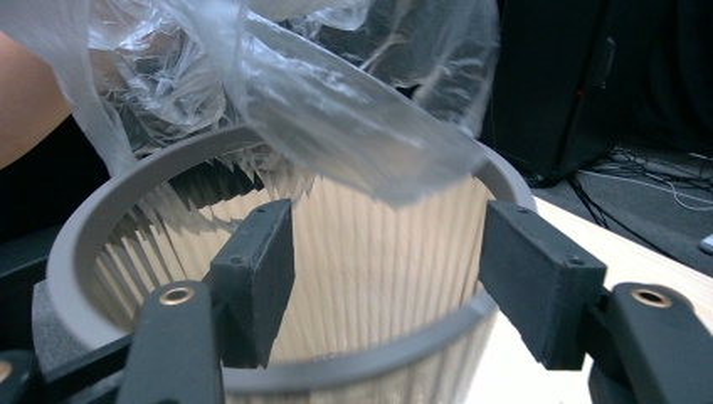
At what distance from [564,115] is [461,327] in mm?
1752

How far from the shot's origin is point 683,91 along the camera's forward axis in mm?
1737

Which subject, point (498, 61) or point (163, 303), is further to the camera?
point (498, 61)

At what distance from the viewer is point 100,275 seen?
175mm

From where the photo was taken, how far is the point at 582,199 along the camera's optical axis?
173.1cm

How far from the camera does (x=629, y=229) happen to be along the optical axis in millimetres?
1548

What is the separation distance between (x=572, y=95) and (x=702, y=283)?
4.255 ft

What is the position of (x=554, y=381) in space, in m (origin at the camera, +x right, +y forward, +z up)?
(0.193, 0.352, -0.175)

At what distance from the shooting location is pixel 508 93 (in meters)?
1.701

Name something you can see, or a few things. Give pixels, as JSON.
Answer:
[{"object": "bag", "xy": [337, 108]}]

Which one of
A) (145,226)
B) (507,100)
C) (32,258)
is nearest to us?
(145,226)

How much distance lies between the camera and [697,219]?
1589 millimetres

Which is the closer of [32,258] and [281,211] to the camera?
[281,211]

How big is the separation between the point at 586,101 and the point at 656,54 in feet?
1.837

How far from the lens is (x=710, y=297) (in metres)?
0.436

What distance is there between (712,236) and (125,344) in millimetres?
2004

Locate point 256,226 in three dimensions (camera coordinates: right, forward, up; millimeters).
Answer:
(-23, 86, -6)

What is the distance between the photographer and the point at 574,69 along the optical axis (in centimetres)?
147.9
